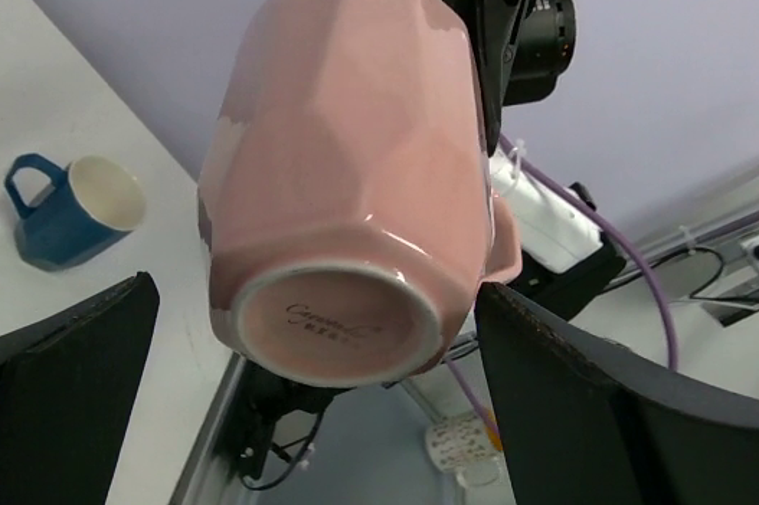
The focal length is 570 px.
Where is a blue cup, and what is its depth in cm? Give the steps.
Pixel: (68, 235)
Opposite edges: (18, 212), (144, 212)
Size in pixels = 144 - 18 = 126 px
Actual size ≈ 11.4 cm
Depth = focal length × actual size / size in pixels = 570 × 11.4 / 126 = 51.6 cm
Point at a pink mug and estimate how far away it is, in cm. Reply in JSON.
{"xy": [346, 226], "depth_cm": 10.7}
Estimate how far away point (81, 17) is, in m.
0.786
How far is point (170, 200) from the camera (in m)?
0.771
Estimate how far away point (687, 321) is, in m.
0.856
